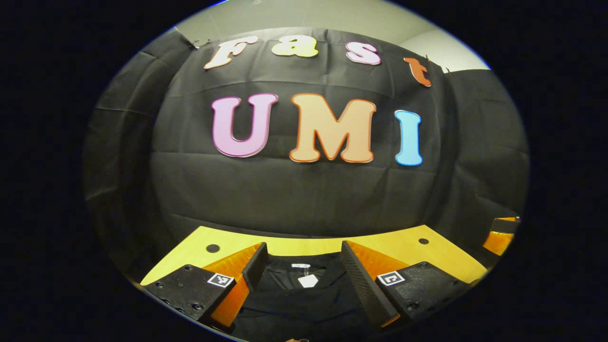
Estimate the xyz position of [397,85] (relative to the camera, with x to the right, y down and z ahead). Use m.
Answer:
(0.451, -0.472, 0.497)

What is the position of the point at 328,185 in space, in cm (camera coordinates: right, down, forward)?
(9.6, 5.5, 56.0)

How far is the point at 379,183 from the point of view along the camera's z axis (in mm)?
545

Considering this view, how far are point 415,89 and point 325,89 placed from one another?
1.669 ft

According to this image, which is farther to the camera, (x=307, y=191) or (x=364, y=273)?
(x=307, y=191)

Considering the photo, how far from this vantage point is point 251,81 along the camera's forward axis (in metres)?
0.509

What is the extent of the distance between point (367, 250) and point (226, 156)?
0.585 m

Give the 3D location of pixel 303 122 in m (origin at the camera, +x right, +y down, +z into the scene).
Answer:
(0.001, -0.208, 0.520)

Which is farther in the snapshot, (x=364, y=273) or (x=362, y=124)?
(x=362, y=124)

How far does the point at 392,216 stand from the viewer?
1.874 ft

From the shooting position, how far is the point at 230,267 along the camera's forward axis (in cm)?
7.5

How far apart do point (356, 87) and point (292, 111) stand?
0.986 ft

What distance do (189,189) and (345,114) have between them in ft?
2.505

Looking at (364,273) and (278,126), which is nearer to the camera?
(364,273)

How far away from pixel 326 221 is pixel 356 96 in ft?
1.951

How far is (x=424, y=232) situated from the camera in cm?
50.3

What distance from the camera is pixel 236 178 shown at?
21.71 inches

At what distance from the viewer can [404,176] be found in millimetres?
542

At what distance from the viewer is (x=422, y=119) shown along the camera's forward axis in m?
0.505

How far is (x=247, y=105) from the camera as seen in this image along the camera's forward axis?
0.521 m

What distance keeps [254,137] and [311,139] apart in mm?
216
